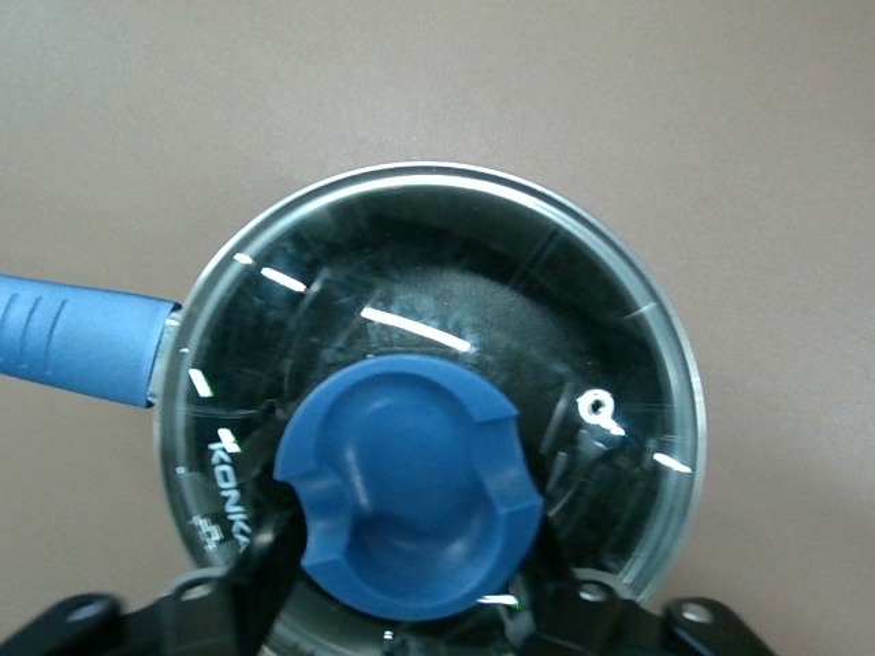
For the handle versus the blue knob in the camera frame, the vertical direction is up.
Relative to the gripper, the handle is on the left.
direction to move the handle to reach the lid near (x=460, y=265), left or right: right
